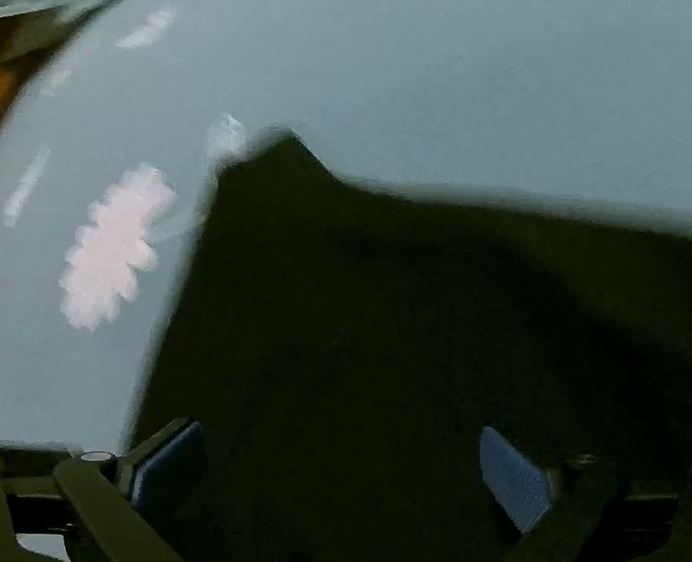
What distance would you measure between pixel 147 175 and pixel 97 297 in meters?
0.108

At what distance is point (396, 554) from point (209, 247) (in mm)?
207

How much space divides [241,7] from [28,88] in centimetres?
93.7

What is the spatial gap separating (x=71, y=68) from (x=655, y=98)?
0.994 m

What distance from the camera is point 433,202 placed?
23.3cm

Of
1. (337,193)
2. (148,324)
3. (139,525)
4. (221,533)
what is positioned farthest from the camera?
(148,324)

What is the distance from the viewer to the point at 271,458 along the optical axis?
0.224 meters

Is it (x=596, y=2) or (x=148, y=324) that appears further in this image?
(x=148, y=324)

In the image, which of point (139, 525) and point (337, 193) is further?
point (337, 193)

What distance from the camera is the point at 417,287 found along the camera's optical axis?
217 millimetres

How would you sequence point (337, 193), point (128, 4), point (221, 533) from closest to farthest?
point (221, 533)
point (337, 193)
point (128, 4)

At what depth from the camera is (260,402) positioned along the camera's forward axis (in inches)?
9.51

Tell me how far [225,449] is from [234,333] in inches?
2.28

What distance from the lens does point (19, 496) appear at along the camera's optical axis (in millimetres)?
81

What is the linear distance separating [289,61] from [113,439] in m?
0.278

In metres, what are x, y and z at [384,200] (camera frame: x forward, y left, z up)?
(0.249, -0.017, 0.036)

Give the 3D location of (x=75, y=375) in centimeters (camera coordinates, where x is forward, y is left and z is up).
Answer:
(37.0, 19.8, -6.8)

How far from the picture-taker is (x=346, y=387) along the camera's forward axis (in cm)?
21.7

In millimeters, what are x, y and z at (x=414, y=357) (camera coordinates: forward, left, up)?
(205, -26, -28)

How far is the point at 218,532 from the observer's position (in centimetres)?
21.5

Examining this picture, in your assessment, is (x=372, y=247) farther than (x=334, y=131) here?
No

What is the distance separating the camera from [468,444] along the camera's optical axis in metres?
0.177

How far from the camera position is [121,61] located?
673 mm
